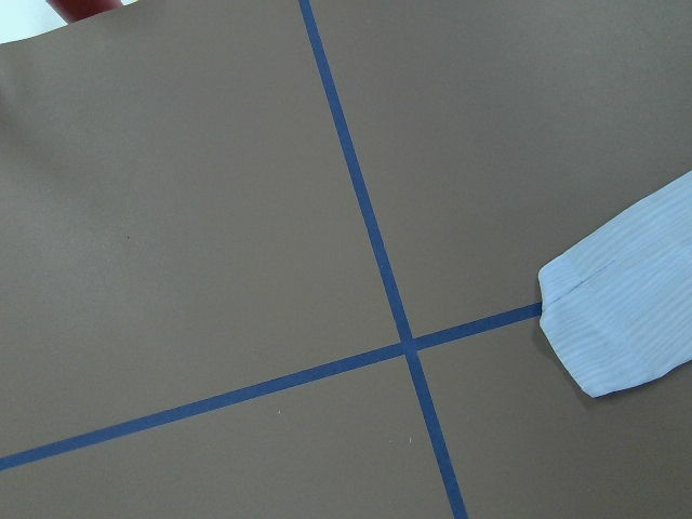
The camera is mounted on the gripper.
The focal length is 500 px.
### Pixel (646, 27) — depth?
44 cm

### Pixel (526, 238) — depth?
41 cm

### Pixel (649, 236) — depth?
39 cm

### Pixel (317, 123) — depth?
45 cm

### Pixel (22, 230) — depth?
45 cm

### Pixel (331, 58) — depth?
46 cm

